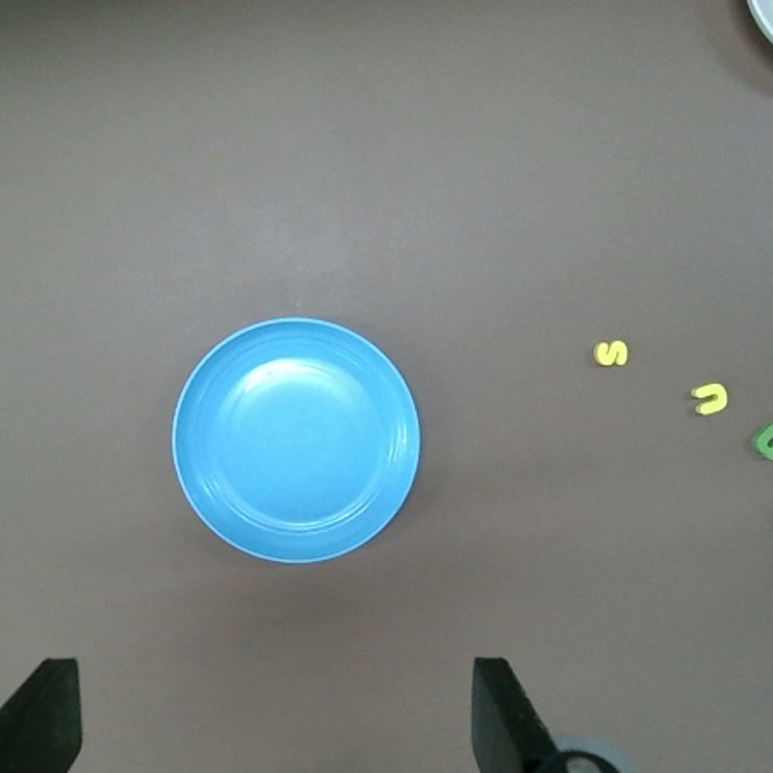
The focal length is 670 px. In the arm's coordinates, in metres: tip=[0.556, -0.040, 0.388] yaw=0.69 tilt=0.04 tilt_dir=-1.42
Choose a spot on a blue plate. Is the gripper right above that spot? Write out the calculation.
Blue plate: at (298, 439)
Going straight down, the gripper lands at: (317, 439)
Gap right in the image ≈ -0.016 m
Gap up in the image ≈ 0.000 m
Image right, in the arm's axes = (cos(yaw), sin(yaw)) = (cos(0.69), sin(0.69)) = (0.771, 0.637)
Image up, in the arm's axes = (-sin(yaw), cos(yaw)) = (-0.637, 0.771)
Move = gap right × image right + gap up × image up = -0.016 × (0.771, 0.637) + 0.000 × (-0.637, 0.771) = (-0.012, -0.010) m
New position = tip + move = (0.556, -0.040) + (-0.012, -0.010) = (0.544, -0.050) m
Length of the move = √((-0.012)² + (-0.010)²) = 0.016 m
Lined up (within 0.02 m)? 0.016 < 0.02, so yes
